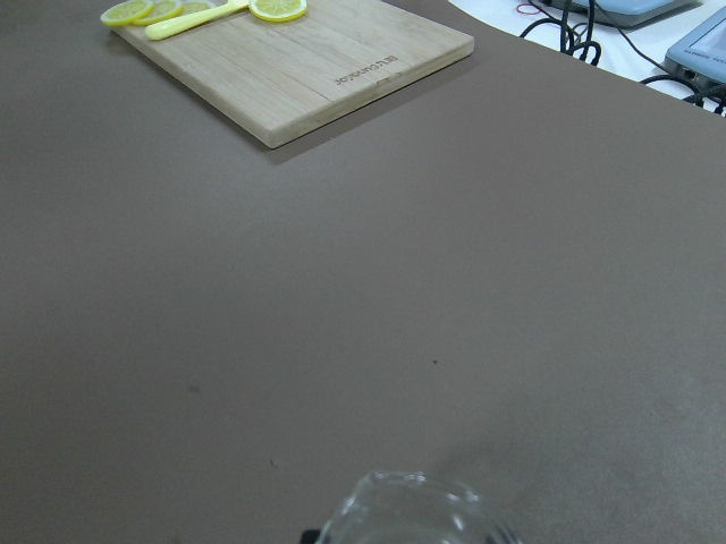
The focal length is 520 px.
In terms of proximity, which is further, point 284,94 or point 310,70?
point 310,70

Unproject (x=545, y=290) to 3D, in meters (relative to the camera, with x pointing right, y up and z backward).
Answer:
(0.106, -0.012, -0.307)

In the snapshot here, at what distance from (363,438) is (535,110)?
32.3cm

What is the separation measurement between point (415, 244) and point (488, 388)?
0.358ft

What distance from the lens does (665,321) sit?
0.29m

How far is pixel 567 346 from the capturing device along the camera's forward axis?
0.920ft

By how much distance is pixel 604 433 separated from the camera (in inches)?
9.70

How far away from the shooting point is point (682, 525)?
21.8 centimetres

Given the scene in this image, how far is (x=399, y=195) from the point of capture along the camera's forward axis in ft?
1.22

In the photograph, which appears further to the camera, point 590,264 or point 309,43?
point 309,43

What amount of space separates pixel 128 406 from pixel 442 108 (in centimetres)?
33.5

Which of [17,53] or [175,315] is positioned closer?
[175,315]

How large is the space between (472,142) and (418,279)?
6.05 inches

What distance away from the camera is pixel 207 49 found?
0.51 m

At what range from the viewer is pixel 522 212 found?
13.98 inches

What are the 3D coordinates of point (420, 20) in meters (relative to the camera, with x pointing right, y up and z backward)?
(0.057, 0.254, -0.533)

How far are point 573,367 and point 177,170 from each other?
12.18 inches

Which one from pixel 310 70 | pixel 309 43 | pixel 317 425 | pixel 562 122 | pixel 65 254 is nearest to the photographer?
pixel 317 425

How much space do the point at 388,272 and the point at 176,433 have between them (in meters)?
0.15

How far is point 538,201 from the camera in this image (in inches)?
14.29

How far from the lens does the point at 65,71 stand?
0.52 metres

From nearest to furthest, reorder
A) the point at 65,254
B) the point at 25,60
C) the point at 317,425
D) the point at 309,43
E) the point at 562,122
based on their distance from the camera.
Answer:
1. the point at 317,425
2. the point at 65,254
3. the point at 562,122
4. the point at 309,43
5. the point at 25,60

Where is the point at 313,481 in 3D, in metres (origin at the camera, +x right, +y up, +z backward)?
(-0.023, -0.095, -0.236)
